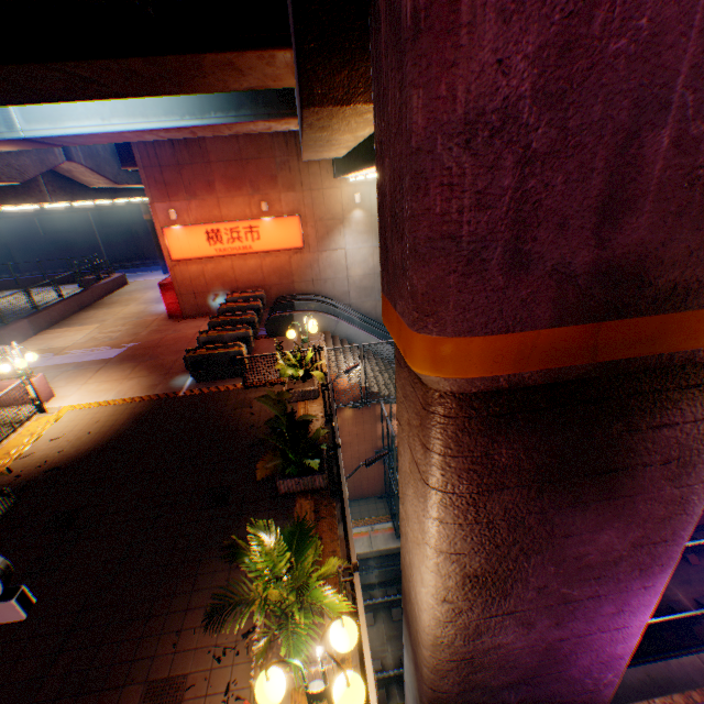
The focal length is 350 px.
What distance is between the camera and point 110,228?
131 ft

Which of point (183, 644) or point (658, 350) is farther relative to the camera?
point (183, 644)

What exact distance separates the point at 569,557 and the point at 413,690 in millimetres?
4201

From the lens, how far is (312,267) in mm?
19062

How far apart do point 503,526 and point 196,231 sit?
18464 millimetres

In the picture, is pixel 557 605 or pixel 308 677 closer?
pixel 557 605

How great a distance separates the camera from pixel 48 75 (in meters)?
5.04

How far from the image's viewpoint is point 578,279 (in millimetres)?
2273

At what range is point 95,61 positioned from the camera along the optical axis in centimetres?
470

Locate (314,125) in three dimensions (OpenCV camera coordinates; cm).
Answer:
(-62, -368, 573)

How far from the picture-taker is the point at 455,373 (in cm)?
251

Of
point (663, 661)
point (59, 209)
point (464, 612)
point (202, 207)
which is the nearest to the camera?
point (464, 612)

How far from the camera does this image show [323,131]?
6.39 meters

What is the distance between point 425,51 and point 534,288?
1458 mm

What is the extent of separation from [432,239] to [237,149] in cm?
1768

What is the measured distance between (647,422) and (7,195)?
1952cm

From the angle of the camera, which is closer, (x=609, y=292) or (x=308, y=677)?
(x=609, y=292)

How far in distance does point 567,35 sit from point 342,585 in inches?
229

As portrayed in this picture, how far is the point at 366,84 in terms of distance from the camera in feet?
13.5

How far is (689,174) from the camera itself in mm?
2076

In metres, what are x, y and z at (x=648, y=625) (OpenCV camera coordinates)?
(9.33, 8.60, 11.08)

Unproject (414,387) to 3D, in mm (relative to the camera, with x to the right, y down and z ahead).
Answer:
(556, 320, 3148)

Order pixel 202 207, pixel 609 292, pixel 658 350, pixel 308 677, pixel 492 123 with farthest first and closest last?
1. pixel 202 207
2. pixel 308 677
3. pixel 658 350
4. pixel 609 292
5. pixel 492 123
